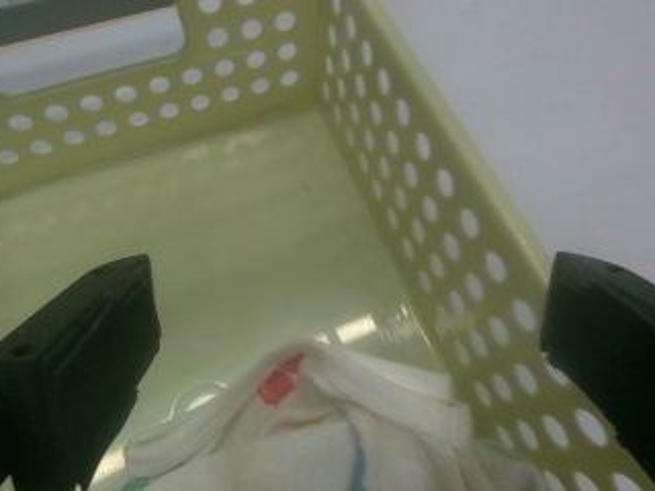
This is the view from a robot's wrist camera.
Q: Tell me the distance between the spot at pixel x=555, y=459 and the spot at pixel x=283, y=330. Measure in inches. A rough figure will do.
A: Roughly 4 inches.
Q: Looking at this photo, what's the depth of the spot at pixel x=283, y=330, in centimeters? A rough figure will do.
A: Roughly 19 centimeters.
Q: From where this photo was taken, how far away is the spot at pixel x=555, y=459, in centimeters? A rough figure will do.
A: Roughly 13 centimeters.
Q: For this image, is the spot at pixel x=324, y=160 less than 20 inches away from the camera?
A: Yes.
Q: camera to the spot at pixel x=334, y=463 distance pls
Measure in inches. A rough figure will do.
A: Roughly 5 inches.
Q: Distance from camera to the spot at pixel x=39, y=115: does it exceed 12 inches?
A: No.
